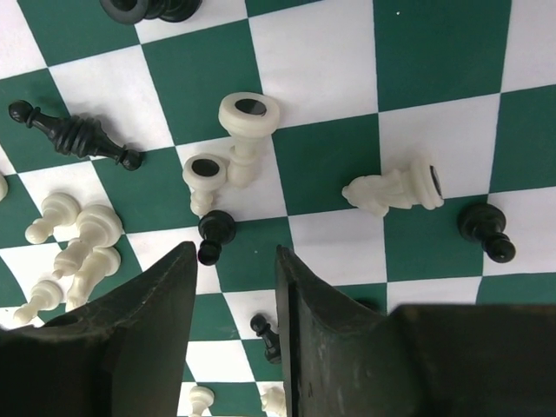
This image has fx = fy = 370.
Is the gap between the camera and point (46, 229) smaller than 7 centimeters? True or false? False.
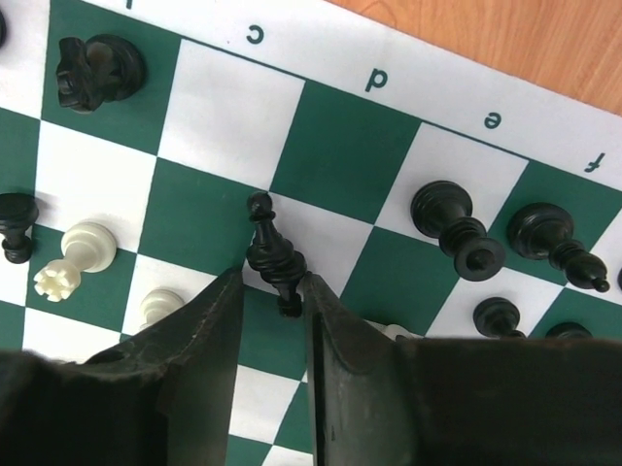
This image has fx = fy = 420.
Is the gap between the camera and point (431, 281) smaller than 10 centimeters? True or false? False.
